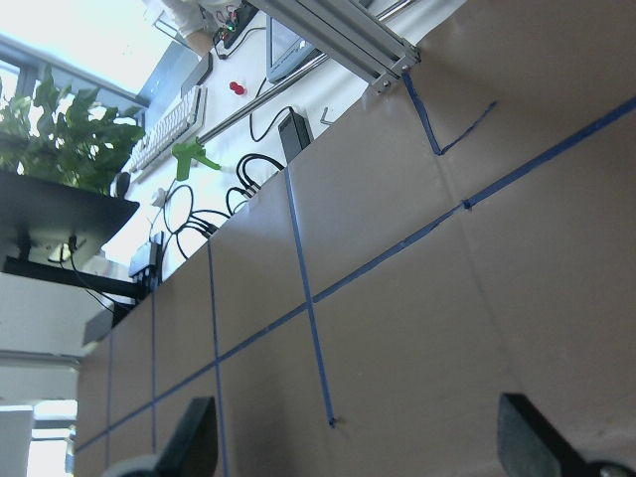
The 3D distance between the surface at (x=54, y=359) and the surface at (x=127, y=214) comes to 57 centimetres.
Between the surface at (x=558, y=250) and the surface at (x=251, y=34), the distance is 95 centimetres.
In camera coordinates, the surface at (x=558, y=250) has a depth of 40 centimetres.
